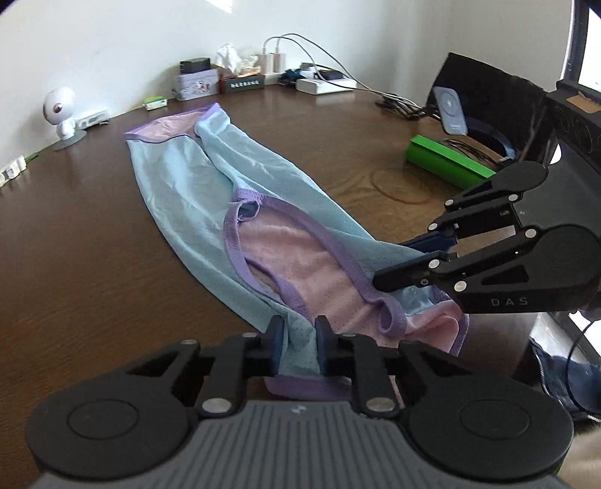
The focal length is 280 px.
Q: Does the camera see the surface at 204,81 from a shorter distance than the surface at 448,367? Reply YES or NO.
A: NO
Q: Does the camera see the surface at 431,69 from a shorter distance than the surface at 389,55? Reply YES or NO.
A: NO
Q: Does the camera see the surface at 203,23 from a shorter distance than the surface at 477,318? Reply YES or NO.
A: NO
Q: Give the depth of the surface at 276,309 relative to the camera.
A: 165mm
